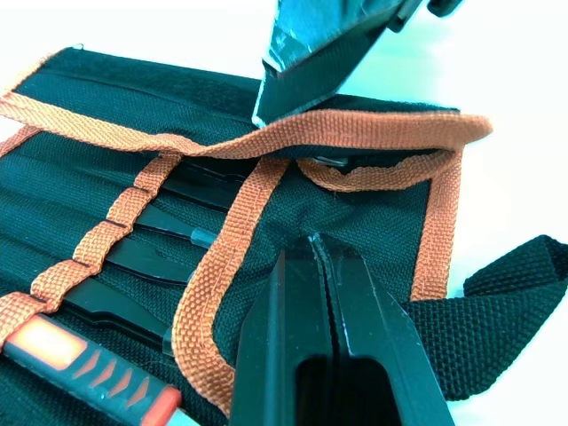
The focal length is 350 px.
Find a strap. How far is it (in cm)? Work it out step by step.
Position in the image: (507, 302)
Opposite edges: (480, 270), (521, 352)
Size in the image = √((521 − 480)² + (352 − 270)²) = 92 px
True size ≈ 2.2 cm
Distance = focal length × true size / size in the image = 350 × 2.2 / 92 = 8.4 cm
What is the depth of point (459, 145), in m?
0.11
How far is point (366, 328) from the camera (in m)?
0.06
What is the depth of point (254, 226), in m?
0.10
